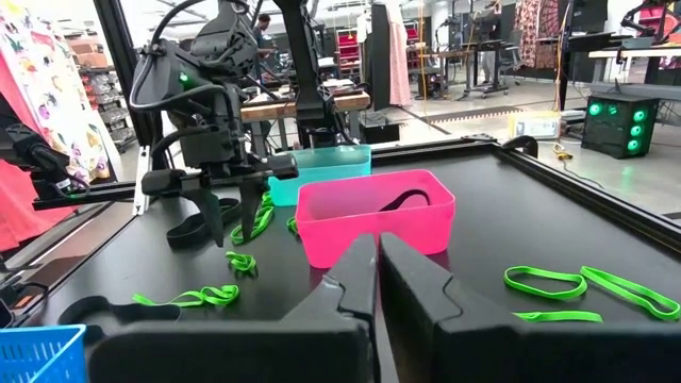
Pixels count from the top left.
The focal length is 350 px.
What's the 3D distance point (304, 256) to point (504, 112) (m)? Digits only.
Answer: 3.359
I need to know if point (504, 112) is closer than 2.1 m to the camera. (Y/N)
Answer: N
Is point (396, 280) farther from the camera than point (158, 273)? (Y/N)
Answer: N
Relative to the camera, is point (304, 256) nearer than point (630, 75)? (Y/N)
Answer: Y
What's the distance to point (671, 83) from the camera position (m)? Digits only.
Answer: 2.553
